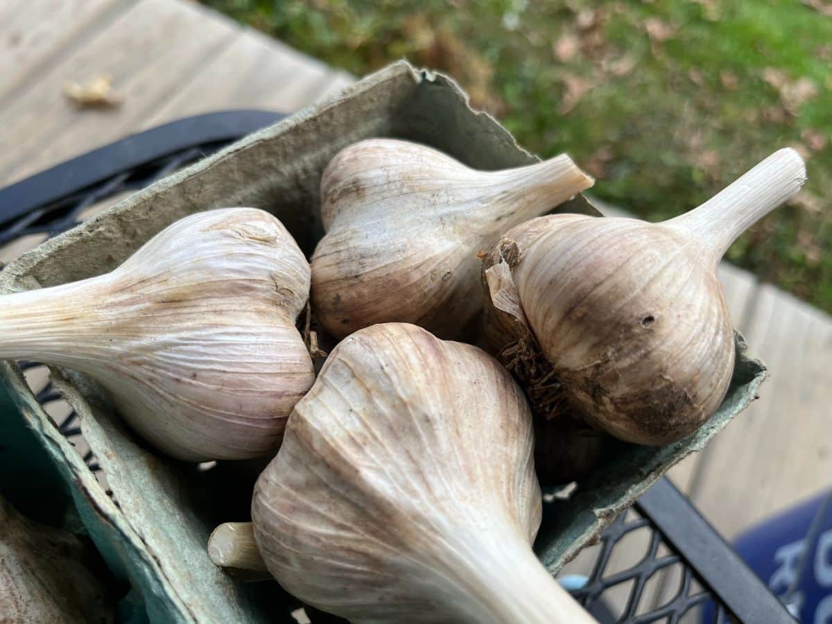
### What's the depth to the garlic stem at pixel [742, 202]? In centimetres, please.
27.3

